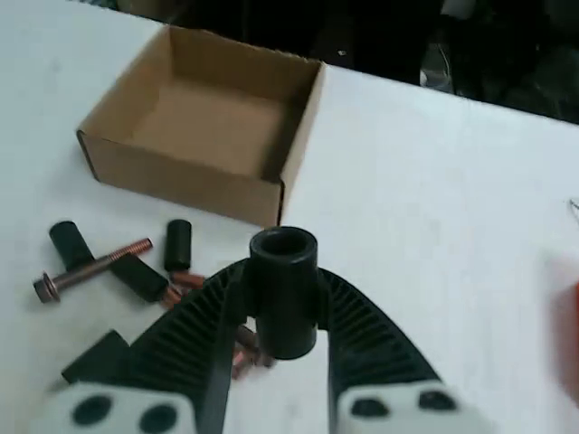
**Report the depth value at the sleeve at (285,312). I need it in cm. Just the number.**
12.4

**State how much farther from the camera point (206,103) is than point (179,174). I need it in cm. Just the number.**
9.7

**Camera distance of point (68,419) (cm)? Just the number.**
6.9

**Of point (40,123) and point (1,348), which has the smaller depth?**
point (1,348)

